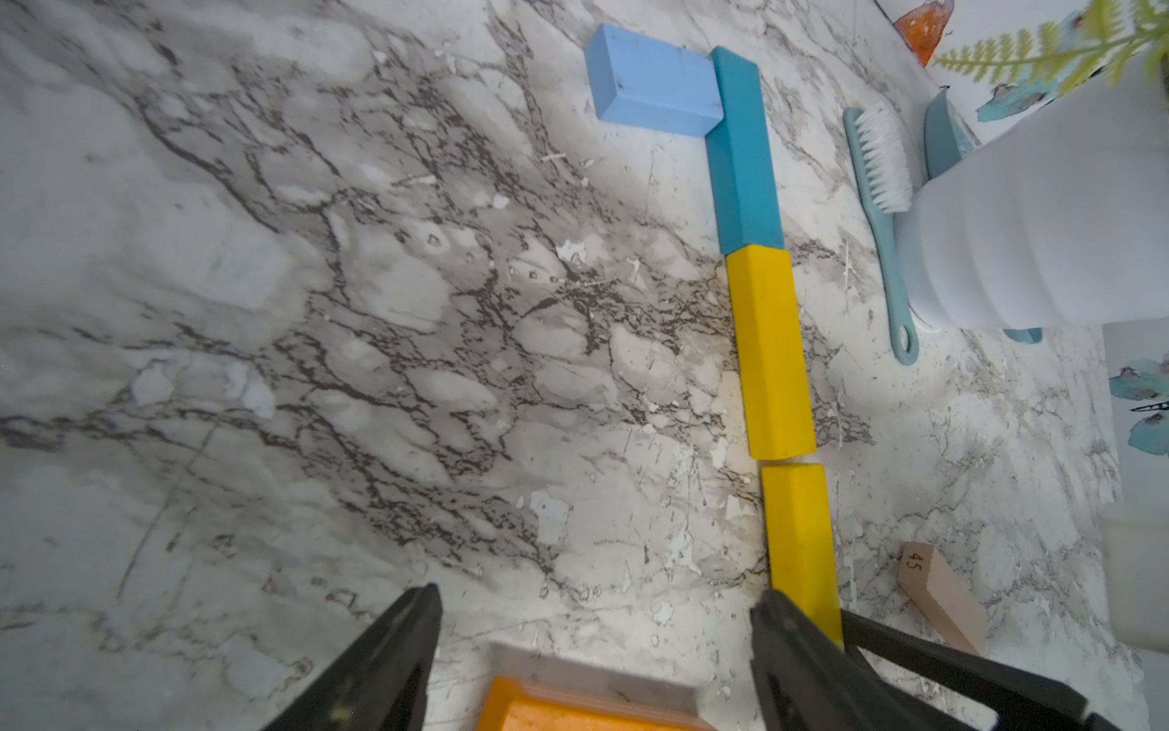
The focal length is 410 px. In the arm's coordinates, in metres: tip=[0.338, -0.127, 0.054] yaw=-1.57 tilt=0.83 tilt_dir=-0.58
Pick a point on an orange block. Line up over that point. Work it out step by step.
Orange block: pixel (525, 706)
Spot straight below the gripper: (522, 565)
Offset right in the image ≈ -0.003 m
Offset up in the image ≈ -0.031 m
Image right, in the arm's axes = (cos(yaw), sin(yaw)) = (cos(-1.57), sin(-1.57)) = (0.001, -1.000)
Image up, in the arm's axes = (-sin(yaw), cos(yaw)) = (1.000, 0.001)
Move = offset right * image right + offset up * image up = -0.003 * (0.001, -1.000) + (-0.031) * (1.000, 0.001) = (-0.031, 0.003) m
Target = tip + move = (0.338, -0.127) + (-0.031, 0.003) = (0.307, -0.124) m
Distance to move = sqrt((-0.031)^2 + 0.003^2) = 0.031 m
Lined up before moving (within 0.02 m)? 0.031 >= 0.02, so no
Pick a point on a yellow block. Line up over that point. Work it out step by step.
Yellow block: pixel (777, 402)
Spot straight below the gripper: (522, 565)
Offset right in the image ≈ 0.109 m
Offset up in the image ≈ 0.053 m
Image right, in the arm's axes = (cos(yaw), sin(yaw)) = (cos(-1.57), sin(-1.57)) = (0.001, -1.000)
Image up, in the arm's axes = (-sin(yaw), cos(yaw)) = (1.000, 0.001)
Move = offset right * image right + offset up * image up = 0.109 * (0.001, -1.000) + 0.053 * (1.000, 0.001) = (0.053, -0.109) m
Target = tip + move = (0.338, -0.127) + (0.053, -0.109) = (0.391, -0.236) m
Distance to move = sqrt(0.053^2 + (-0.109)^2) = 0.121 m
Lined up before moving (within 0.02 m)? 0.121 >= 0.02, so no
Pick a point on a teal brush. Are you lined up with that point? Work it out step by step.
Teal brush: pixel (870, 128)
Spot straight below the gripper: (522, 565)
Offset right in the image ≈ 0.221 m
Offset up in the image ≈ 0.225 m
Image right, in the arm's axes = (cos(yaw), sin(yaw)) = (cos(-1.57), sin(-1.57)) = (0.001, -1.000)
Image up, in the arm's axes = (-sin(yaw), cos(yaw)) = (1.000, 0.001)
Move = offset right * image right + offset up * image up = 0.221 * (0.001, -1.000) + 0.225 * (1.000, 0.001) = (0.225, -0.221) m
Target = tip + move = (0.338, -0.127) + (0.225, -0.221) = (0.563, -0.348) m
Distance to move = sqrt(0.225^2 + (-0.221)^2) = 0.315 m
Lined up (within 0.02 m)? 0.315 >= 0.02, so no
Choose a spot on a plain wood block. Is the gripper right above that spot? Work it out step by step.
Plain wood block: pixel (935, 587)
Spot straight below the gripper: (522, 565)
Offset right in the image ≈ 0.236 m
Offset up in the image ≈ -0.036 m
Image right, in the arm's axes = (cos(yaw), sin(yaw)) = (cos(-1.57), sin(-1.57)) = (0.001, -1.000)
Image up, in the arm's axes = (-sin(yaw), cos(yaw)) = (1.000, 0.001)
Move = offset right * image right + offset up * image up = 0.236 * (0.001, -1.000) + (-0.036) * (1.000, 0.001) = (-0.036, -0.236) m
Target = tip + move = (0.338, -0.127) + (-0.036, -0.236) = (0.302, -0.363) m
Distance to move = sqrt((-0.036)^2 + (-0.236)^2) = 0.239 m
Lined up (within 0.02 m)? 0.239 >= 0.02, so no
